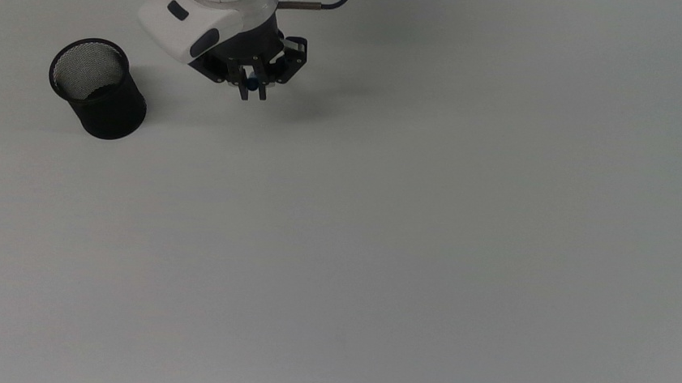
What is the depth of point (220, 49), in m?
0.705
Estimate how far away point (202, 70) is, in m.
0.777
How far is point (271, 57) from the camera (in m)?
0.760
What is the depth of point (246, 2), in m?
0.627
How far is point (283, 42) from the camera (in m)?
0.752
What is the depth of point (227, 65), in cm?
76.0
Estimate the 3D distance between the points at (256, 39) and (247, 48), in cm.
1.3
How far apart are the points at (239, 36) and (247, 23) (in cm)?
3.0
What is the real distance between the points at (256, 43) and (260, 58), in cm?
4.9
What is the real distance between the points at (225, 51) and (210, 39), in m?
0.061
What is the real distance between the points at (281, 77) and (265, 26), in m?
0.110
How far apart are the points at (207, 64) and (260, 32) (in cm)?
11.0
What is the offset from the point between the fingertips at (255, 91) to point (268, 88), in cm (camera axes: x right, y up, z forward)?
1.9, 0.2, -1.9
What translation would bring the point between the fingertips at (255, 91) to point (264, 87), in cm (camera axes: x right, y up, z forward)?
1.6, 0.1, -3.0
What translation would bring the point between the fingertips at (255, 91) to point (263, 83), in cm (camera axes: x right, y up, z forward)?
1.6, 0.5, -4.0
